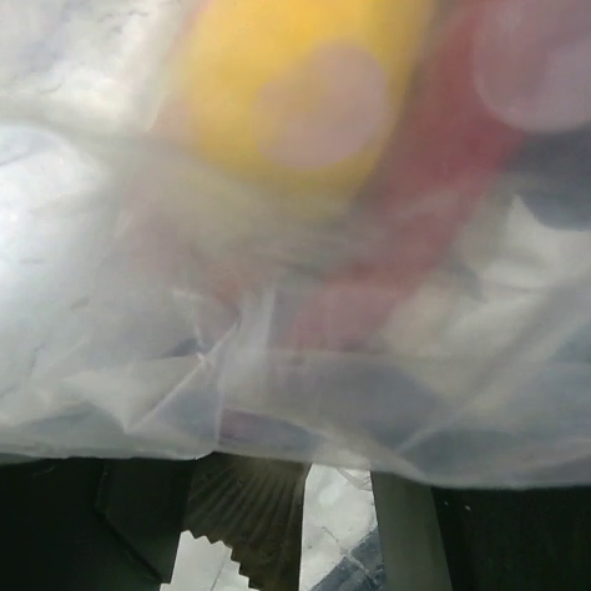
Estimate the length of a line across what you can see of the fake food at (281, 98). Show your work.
Physical size: about 8.7 cm
Endpoints: (172, 98), (403, 98)
Size in the image = 403 - 172 = 231 px
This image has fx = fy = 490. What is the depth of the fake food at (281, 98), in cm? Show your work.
Distance = focal length * physical size / size in the image = 490 * 8.7 / 231 = 18.5 cm
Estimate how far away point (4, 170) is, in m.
0.144
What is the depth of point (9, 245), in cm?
14.6
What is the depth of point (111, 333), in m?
0.162
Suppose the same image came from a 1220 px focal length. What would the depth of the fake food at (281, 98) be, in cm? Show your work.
Distance = focal length * physical size / size in the image = 1220 * 8.7 / 231 = 45.9 cm
